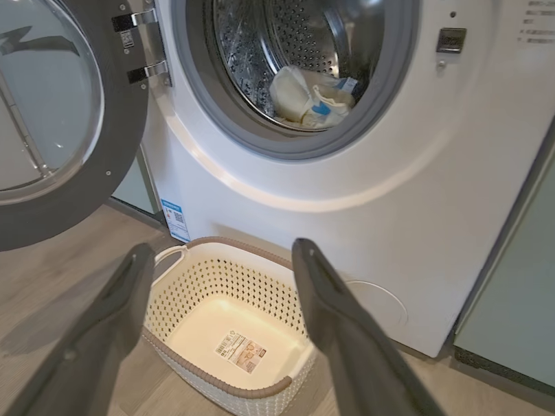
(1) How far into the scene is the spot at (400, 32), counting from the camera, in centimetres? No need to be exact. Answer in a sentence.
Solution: The camera is separated from the spot at (400, 32) by 35 centimetres.
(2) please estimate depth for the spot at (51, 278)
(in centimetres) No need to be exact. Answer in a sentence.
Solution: The spot at (51, 278) has a depth from the camera of 76 centimetres.
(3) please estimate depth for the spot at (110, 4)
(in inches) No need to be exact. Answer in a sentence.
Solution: The camera is separated from the spot at (110, 4) by 17 inches.
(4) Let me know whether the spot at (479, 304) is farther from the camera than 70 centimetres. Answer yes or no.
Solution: no
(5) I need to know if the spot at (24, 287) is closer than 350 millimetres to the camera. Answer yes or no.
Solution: no
